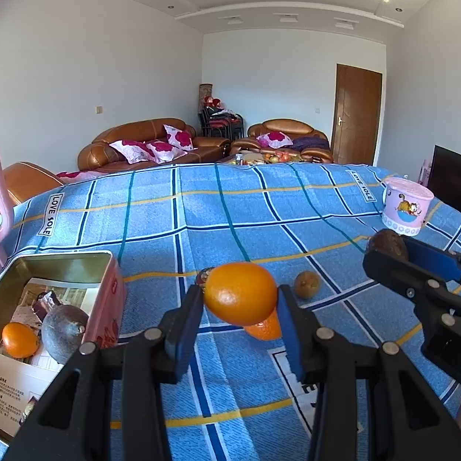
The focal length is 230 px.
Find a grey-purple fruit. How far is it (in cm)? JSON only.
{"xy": [64, 332], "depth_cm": 11.1}
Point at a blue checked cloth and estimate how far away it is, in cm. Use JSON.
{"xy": [230, 218], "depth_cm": 33.1}
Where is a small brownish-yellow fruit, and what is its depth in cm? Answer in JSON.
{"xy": [307, 284], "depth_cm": 20.5}
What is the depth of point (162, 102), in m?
2.975
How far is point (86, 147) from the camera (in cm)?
191.7
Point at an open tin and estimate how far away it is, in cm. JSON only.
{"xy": [60, 257], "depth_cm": 18.6}
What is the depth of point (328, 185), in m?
0.424
